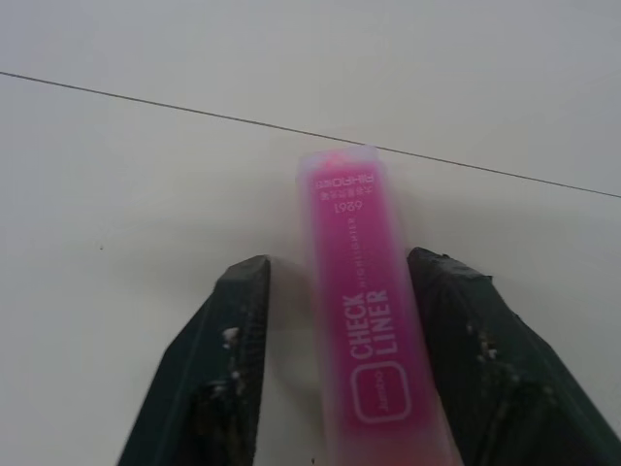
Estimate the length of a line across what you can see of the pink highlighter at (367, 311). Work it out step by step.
True size: about 2.3 cm
Opposite edges: (315, 320), (415, 303)
Apparent size = sqrt((415 - 315)^2 + (320 - 303)^2) = 101 px
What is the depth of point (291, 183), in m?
0.110
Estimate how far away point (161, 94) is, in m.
0.125
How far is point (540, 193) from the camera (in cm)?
11.2
